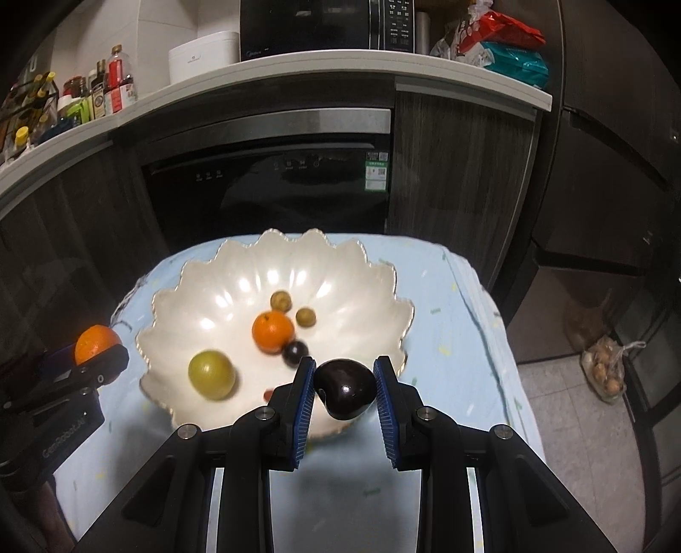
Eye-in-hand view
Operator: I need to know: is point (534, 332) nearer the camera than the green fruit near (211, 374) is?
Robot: no
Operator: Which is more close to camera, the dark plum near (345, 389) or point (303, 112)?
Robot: the dark plum near (345, 389)
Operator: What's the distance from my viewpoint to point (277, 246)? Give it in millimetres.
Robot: 342 millimetres
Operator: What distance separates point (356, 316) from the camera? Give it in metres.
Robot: 0.298 metres
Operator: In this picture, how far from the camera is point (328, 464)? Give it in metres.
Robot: 0.191 metres
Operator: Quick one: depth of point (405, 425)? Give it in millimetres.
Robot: 71 millimetres
